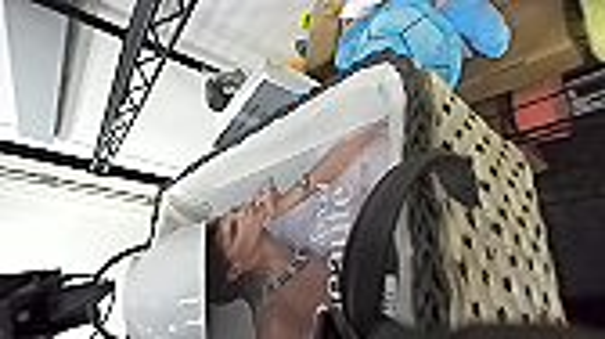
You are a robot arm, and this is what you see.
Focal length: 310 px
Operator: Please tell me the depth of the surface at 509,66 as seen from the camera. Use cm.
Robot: 36.0 cm.
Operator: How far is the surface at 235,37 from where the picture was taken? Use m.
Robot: 0.777 m.
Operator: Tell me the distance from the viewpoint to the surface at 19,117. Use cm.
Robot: 112.4 cm.
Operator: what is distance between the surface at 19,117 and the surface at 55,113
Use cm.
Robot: 16.2 cm.
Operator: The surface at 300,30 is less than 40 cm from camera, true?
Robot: No.
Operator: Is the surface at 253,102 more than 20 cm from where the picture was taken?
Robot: Yes.
